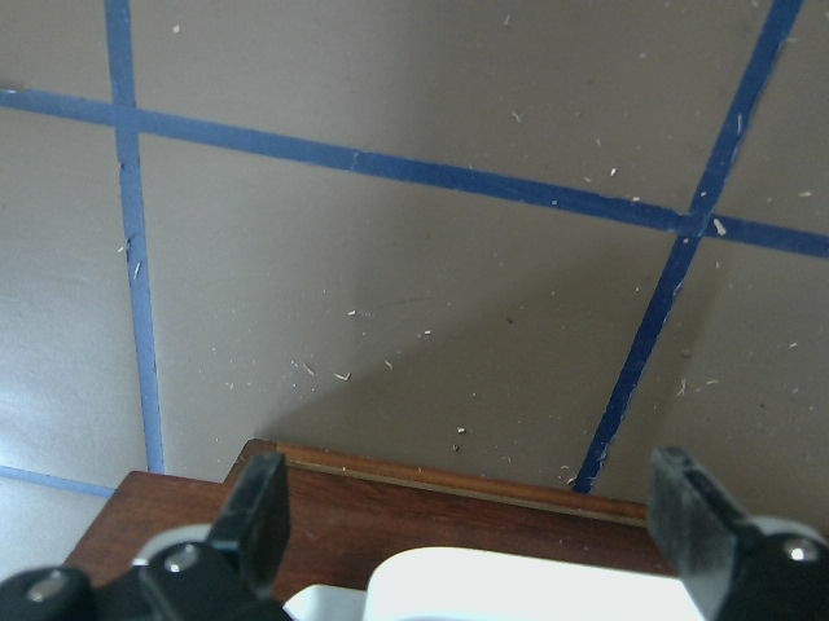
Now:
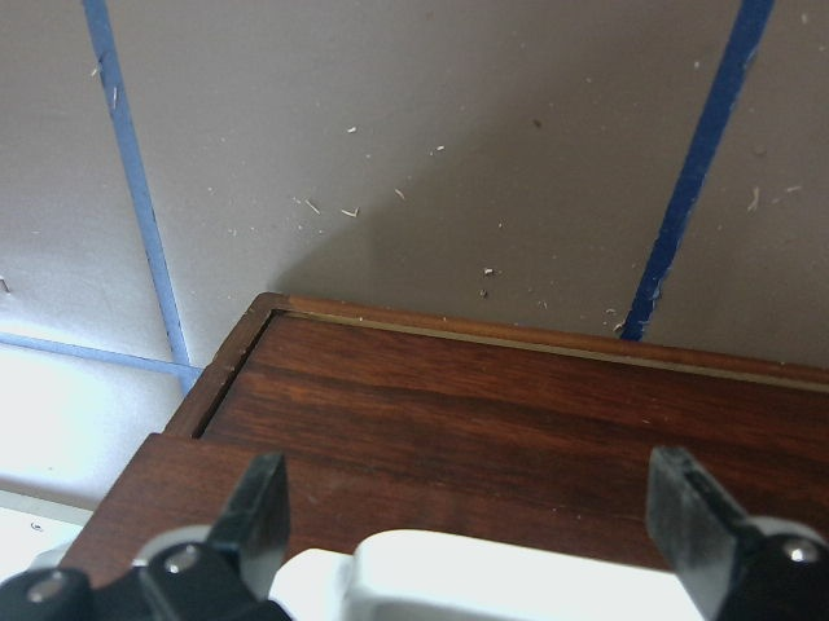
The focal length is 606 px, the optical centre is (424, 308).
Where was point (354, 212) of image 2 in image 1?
[345, 377]
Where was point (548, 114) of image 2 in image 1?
[519, 314]
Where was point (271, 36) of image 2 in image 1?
[289, 238]
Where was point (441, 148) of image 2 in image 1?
[427, 332]
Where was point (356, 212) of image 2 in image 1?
[348, 377]
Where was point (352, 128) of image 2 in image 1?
[352, 312]
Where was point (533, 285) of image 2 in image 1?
[498, 443]
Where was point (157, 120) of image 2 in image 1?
[173, 291]
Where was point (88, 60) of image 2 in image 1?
[117, 239]
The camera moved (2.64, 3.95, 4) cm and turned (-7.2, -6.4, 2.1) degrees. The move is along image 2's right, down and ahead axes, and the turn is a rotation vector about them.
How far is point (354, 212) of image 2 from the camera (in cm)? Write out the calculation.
Match in image 1: (345, 377)
Lens distortion: small
With the camera's turn undone = (345, 377) rotated by (7.2, 6.4, -2.1) degrees = (415, 302)
Disparity in y = 302 - 212 = 90 px
Pixels from centre = 302 - 308 = -6 px
Depth = (focal length * move down - pixels from centre * move ahead) / disparity = (606 * 3.95 - (-6) * 4) / 90 = (2393.7 - (-24)) / 90 = 2417.7 / 90 = 26.9 cm
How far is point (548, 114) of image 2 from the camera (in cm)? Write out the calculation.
Match in image 1: (519, 314)
Lens distortion: small
With the camera's turn undone = (519, 314) rotated by (7.2, 6.4, -2.1) degrees = (590, 232)
Disparity in y = 232 - 114 = 118 px
Pixels from centre = 232 - 308 = -76 px
Depth = (focal length * move down - pixels from centre * move ahead) / disparity = (606 * 3.95 - (-76) * 4) / 118 = (2393.7 - (-304)) / 118 = 2697.7 / 118 = 22.9 cm
